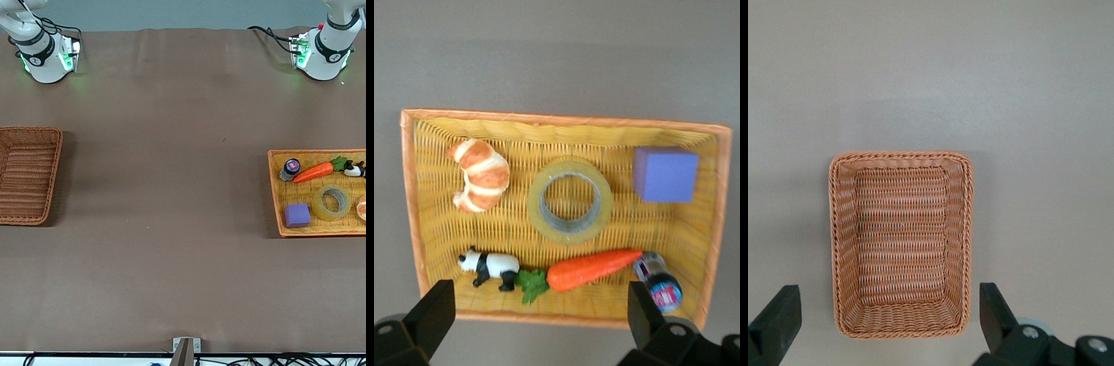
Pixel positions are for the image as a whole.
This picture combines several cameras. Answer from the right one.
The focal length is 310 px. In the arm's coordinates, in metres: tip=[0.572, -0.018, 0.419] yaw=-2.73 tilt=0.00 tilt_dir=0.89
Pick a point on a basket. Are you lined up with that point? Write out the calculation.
Basket: pixel (842, 240)
Where the gripper would land: (903, 185)
Error right in the image: about -0.107 m
Error up in the image: about -0.091 m
Image right, in the arm's axes = (cos(yaw), sin(yaw)) = (cos(-2.73), sin(-2.73)) = (-0.916, -0.400)
Image up, in the arm's axes = (-sin(yaw), cos(yaw)) = (0.400, -0.916)
Move = error right * image right + error up * image up = -0.107 * (-0.916, -0.400) + (-0.091) * (0.400, -0.916) = (0.062, 0.126) m
New position = tip + move = (0.572, -0.018) + (0.062, 0.126) = (0.634, 0.108) m
Length of the move = sqrt(0.062^2 + 0.126^2) = 0.140 m
Lined up (within 0.02 m)? 0.140 >= 0.02, so no
